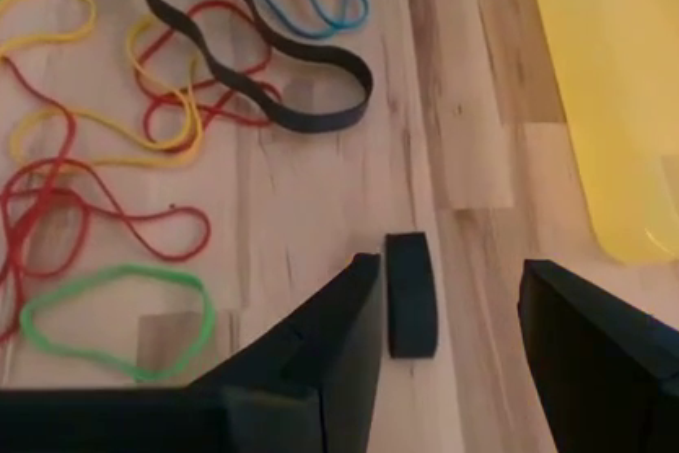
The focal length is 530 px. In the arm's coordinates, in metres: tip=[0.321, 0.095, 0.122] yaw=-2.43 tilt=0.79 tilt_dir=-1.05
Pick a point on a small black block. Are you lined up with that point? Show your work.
Small black block: pixel (411, 294)
Spot straight below the gripper: (373, 343)
Offset right in the picture ≈ 0.014 m
Offset up in the picture ≈ 0.019 m
Picture right, in the arm's axes = (cos(yaw), sin(yaw)) = (cos(-2.43), sin(-2.43)) = (-0.757, -0.653)
Picture up, in the arm's axes = (-sin(yaw), cos(yaw)) = (0.653, -0.757)
Move = offset right × picture right + offset up × picture up = 0.014 × (-0.757, -0.653) + 0.019 × (0.653, -0.757) = (0.002, -0.024) m
New position = tip + move = (0.321, 0.095) + (0.002, -0.024) = (0.323, 0.071) m
Distance to move = √(0.002² + (-0.024)²) = 0.024 m
Lined up (within 0.02 m)? 0.024 ≥ 0.02, so no
